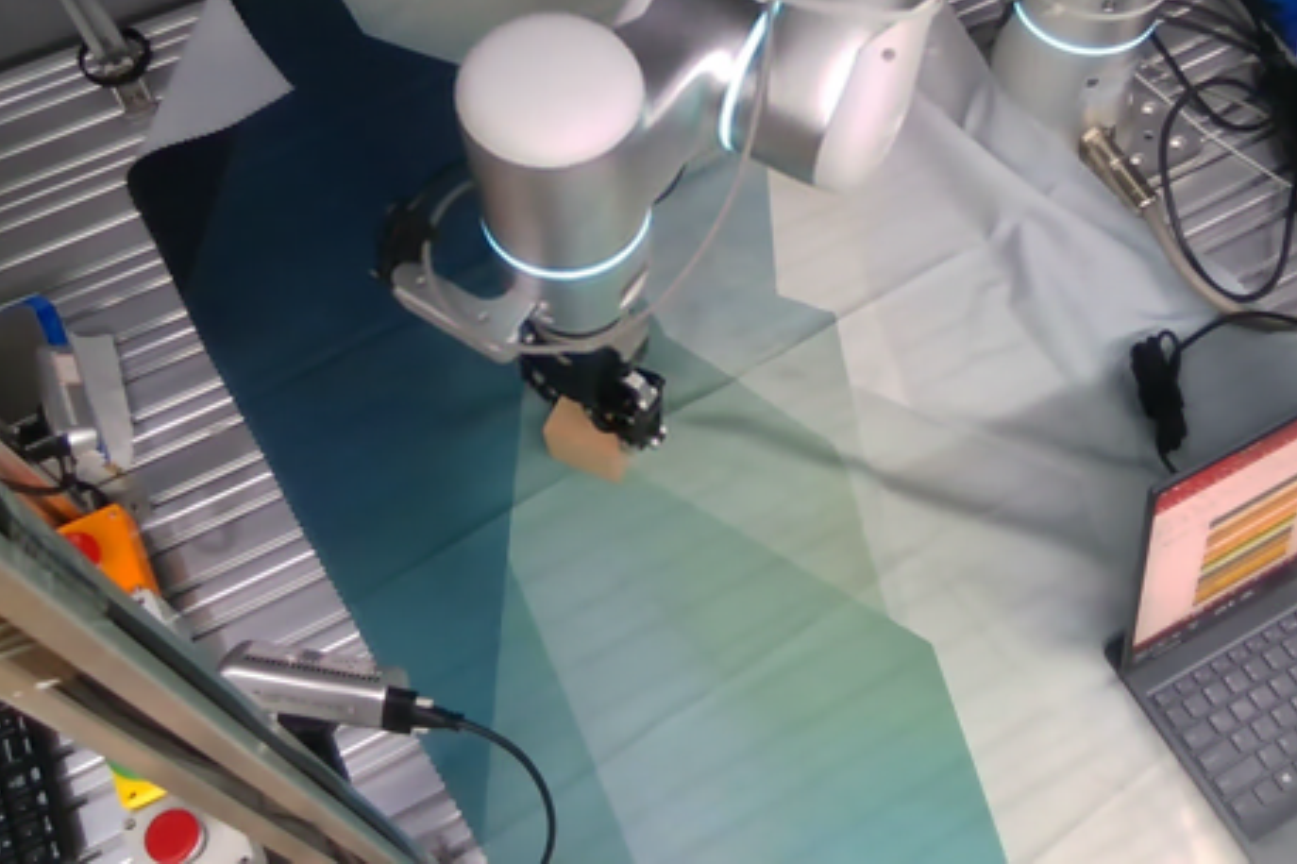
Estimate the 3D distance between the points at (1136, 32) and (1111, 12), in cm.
5.2
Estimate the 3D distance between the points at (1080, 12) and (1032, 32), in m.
0.054
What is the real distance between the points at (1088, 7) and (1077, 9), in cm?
1.0
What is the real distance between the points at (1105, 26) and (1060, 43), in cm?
4.1
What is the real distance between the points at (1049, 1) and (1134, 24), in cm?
7.4
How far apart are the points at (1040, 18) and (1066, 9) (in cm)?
2.9
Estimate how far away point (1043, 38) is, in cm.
108.8
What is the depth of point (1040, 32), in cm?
108.6
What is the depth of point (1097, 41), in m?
1.071
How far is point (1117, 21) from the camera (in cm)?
105.2
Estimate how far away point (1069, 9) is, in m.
1.049
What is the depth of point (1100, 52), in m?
1.083
